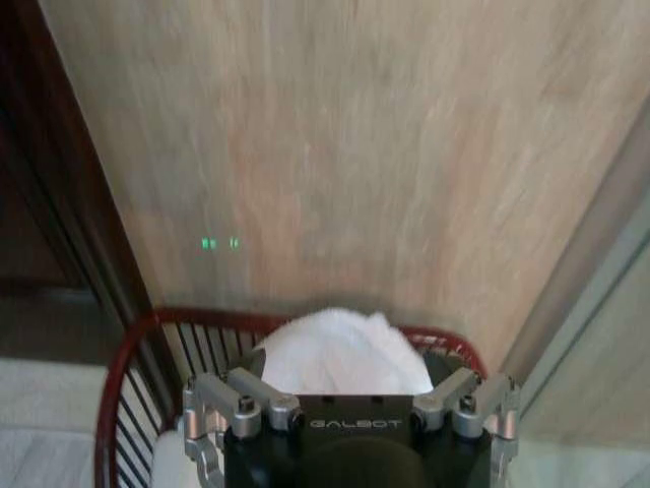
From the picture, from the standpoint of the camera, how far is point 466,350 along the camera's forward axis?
427 millimetres

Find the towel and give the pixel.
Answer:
(340,354)

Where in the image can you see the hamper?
[132, 350]
